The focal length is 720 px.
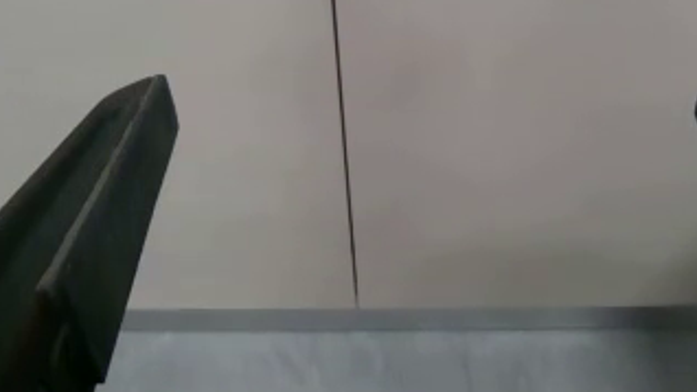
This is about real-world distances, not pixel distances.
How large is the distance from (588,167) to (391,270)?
0.737ft

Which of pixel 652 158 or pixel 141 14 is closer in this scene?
pixel 141 14

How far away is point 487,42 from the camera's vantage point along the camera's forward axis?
20.94 inches

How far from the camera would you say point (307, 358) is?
868 millimetres

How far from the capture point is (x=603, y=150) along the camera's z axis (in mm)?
608

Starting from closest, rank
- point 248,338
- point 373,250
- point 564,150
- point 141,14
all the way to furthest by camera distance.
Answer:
point 141,14
point 564,150
point 373,250
point 248,338

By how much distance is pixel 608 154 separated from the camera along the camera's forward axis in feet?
2.008

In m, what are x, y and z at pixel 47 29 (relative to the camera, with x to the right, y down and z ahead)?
(-0.225, -0.125, 0.532)

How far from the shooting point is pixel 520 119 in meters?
0.586

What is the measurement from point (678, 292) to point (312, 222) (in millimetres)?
395

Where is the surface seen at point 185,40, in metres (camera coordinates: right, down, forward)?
(-0.124, -0.118, 0.537)

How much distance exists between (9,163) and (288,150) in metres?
0.242

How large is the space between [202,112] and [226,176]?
7.3 centimetres

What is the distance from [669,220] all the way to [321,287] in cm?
35.2

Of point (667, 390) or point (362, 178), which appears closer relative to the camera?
point (362, 178)

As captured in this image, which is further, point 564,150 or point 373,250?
point 373,250

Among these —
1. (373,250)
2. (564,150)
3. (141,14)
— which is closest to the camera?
(141,14)

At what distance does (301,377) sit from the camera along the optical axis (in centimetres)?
85.0

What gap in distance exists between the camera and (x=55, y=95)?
22.71 inches

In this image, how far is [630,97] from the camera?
566mm

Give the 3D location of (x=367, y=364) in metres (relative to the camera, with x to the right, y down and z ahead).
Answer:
(0.021, 0.195, 0.857)

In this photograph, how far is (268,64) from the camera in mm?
552

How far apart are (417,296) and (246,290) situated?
178mm
